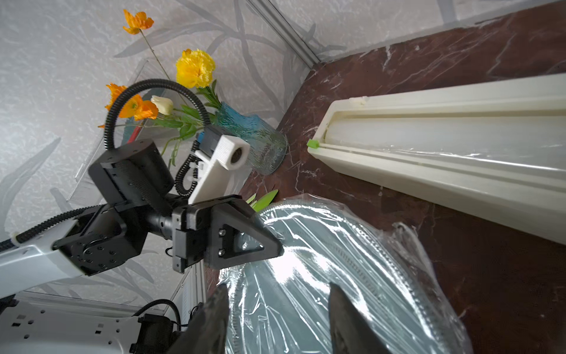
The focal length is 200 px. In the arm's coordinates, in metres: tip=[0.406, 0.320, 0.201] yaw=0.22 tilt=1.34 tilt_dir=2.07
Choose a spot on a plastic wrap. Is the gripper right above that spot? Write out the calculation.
Plastic wrap: at (378, 263)
Where the gripper would land: (427, 335)
Offset right in the image ≈ 0.025 m (measured in the arm's xy plane; from this camera angle, the point appears left of the landing spot)
Offset up in the image ≈ 0.022 m
Image right, in the arm's axes = (cos(yaw), sin(yaw)) = (cos(0.22), sin(0.22)) = (0.976, 0.218)
Image up, in the arm's axes = (-sin(yaw), cos(yaw)) = (-0.218, 0.976)
Move = offset right × image right + offset up × image up = 0.025 × (0.976, 0.218) + 0.022 × (-0.218, 0.976) = (0.020, 0.027) m
Goal = tip + move = (0.406, 0.320) + (0.020, 0.027) = (0.426, 0.347) m
Length of the move = √(0.020² + 0.027²) = 0.034 m
Lined up (within 0.02 m)? 0.034 ≥ 0.02, so no
